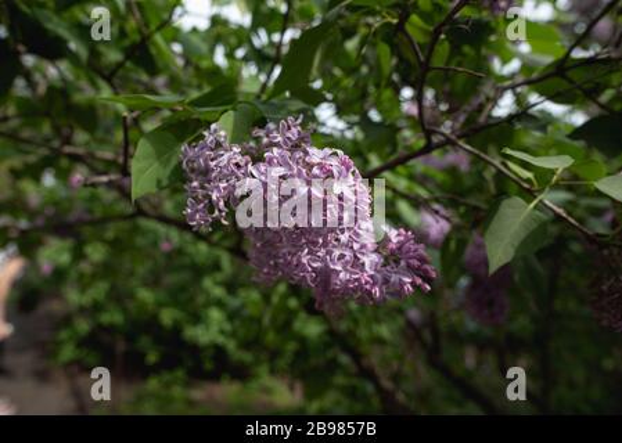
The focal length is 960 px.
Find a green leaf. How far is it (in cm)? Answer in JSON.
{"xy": [160, 155], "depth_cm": 52.7}
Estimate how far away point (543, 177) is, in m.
0.565
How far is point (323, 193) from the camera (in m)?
0.491
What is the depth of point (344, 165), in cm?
50.0
